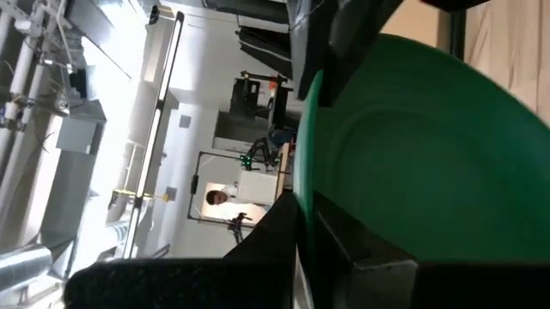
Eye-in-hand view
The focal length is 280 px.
Operator: Depth estimate for the spot at pixel (103, 145), please. Use feet. Round it.
Robot: 11 ft.
Operator: distance from camera to the spot at pixel (71, 58), in feet? Round it.
Robot: 9 ft.
Operator: Between the spot at pixel (403, 234) and the spot at pixel (450, 48), which is at greater depth?
Robot: The spot at pixel (450, 48).
Operator: What's the range from the camera to the spot at pixel (51, 112), in feet? Round it.
Robot: 9 ft.
Operator: Is distance camera to the spot at pixel (121, 55) smaller than 19 ft? Yes or no?
Robot: Yes.
Operator: How far from the camera would you say the spot at pixel (163, 90) is, in feet? Round it.
Robot: 13 ft.
